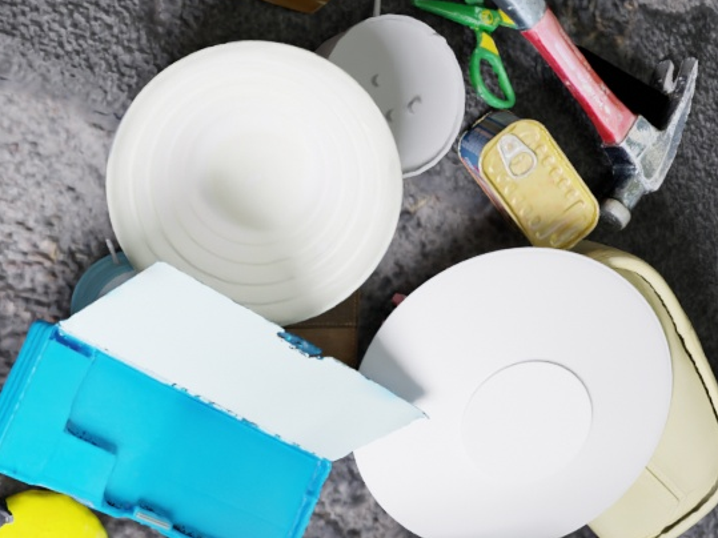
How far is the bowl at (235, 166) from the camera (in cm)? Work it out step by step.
Endpoints: (104, 183), (403, 183)
Real size: about 18.4 cm
Size in the image = 403 - 104 = 299 px
Focal length: about 1220 px
Distance = focal length * real size / size in the image = 1220 * 18.4 / 299 = 75.1 cm
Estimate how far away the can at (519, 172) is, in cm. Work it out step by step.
Endpoints: (482, 116), (579, 243)
Real size: about 11.2 cm
Size in the image = sqrt((579 - 482)^2 + (243 - 116)^2) = 160 px
Distance = focal length * real size / size in the image = 1220 * 11.2 / 160 = 85.4 cm
